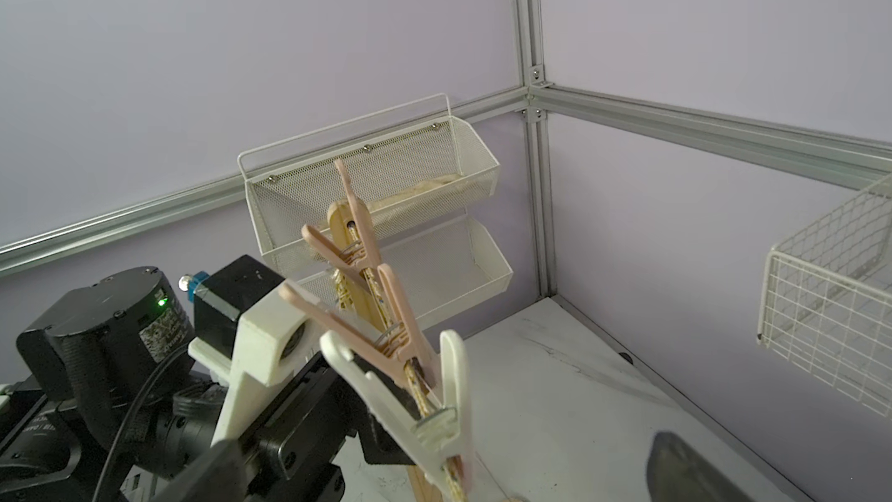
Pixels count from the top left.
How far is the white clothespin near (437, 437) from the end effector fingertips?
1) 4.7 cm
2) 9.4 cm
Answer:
1
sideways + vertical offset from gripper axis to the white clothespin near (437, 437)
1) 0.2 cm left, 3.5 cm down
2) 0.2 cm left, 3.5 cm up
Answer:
1
